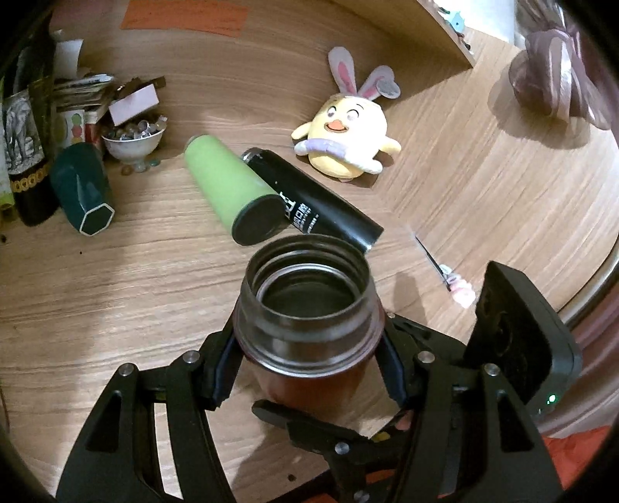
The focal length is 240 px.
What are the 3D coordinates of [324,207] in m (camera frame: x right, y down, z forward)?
(0.018, -0.049, 0.269)

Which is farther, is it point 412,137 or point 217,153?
point 412,137

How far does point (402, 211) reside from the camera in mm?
460

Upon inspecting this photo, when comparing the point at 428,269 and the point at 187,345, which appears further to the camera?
the point at 428,269

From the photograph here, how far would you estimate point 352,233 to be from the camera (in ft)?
0.853

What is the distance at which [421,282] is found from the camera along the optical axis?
0.339 meters

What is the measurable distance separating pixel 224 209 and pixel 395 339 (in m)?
0.200

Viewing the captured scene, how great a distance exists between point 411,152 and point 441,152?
6.8cm

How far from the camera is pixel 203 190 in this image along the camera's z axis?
0.839 feet

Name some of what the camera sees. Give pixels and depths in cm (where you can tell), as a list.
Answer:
- green cup (232, 190): 22.4 cm
- yellow plush chick (348, 136): 38.9 cm
- black cup (313, 197): 27.3 cm
- teal vase (83, 190)

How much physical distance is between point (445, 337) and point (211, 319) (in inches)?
7.61

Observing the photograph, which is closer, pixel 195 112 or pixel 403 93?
pixel 195 112

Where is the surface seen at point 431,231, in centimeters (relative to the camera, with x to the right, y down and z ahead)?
(23.4, -3.6, 41.1)

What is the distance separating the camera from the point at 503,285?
95 mm

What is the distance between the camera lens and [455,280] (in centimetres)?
35.7

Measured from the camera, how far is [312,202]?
27.1 cm

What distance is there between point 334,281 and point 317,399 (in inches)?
2.09

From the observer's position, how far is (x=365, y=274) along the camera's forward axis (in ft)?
0.278
